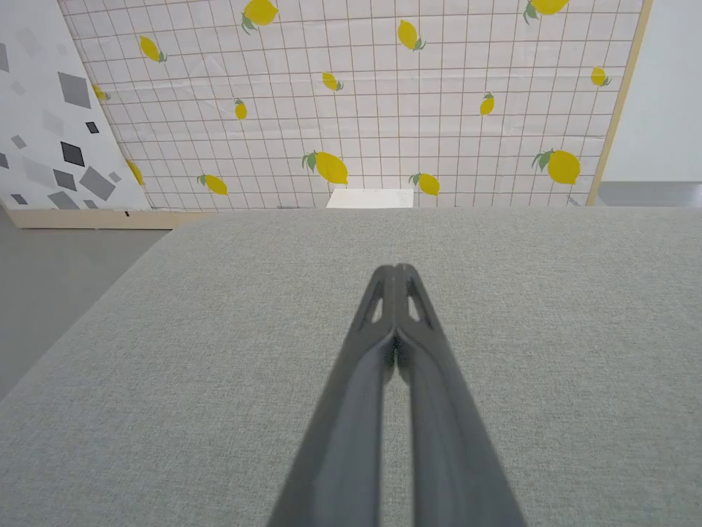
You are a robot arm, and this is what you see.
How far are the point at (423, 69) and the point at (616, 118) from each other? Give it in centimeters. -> roughly 46.2 centimeters
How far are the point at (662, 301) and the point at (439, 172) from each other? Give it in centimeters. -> roughly 71.0 centimeters
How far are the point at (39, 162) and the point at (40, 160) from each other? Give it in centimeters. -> roughly 0.9 centimeters
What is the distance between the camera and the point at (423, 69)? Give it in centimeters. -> roughly 78.1 centimeters
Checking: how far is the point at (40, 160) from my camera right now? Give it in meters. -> roughly 1.114 meters
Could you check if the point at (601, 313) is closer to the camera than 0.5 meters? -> yes
